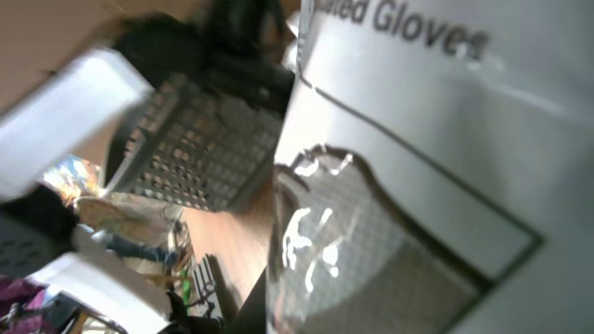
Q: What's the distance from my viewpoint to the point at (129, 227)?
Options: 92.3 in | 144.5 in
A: 92.3 in
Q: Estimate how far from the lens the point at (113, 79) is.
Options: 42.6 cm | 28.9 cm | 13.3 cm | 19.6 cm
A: 28.9 cm
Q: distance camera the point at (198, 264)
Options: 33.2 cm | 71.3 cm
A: 71.3 cm
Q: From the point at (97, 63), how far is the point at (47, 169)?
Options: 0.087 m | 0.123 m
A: 0.123 m
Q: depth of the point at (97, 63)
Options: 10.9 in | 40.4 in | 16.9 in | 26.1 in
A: 10.9 in
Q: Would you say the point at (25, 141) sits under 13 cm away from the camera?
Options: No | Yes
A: No
